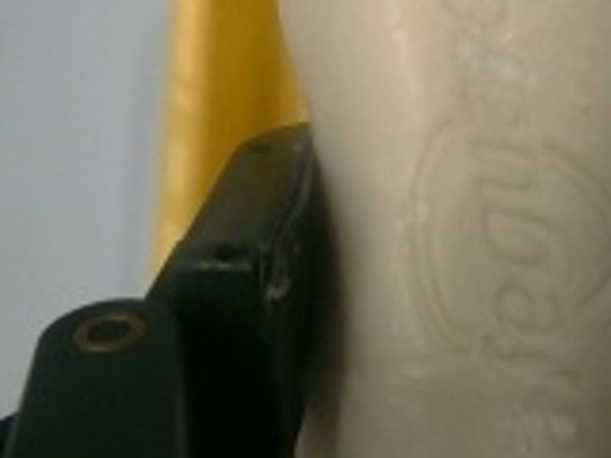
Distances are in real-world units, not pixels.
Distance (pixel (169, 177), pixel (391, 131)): 6.3 cm.
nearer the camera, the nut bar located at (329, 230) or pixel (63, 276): No nut bar in view.
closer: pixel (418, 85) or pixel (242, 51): Pixel (418, 85).
